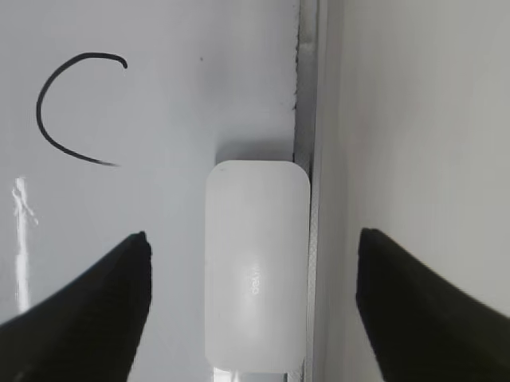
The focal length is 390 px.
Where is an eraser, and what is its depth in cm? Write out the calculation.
Pixel: (257, 270)
Endpoints: (205, 266), (307, 266)
Apparent size = 307 - 205 = 102 px
Actual size ≈ 6.4 cm
Depth = focal length × actual size / apparent size = 390 × 6.4 / 102 = 24.5 cm
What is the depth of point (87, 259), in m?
0.269
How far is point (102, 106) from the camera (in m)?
0.256
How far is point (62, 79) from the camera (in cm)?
25.5
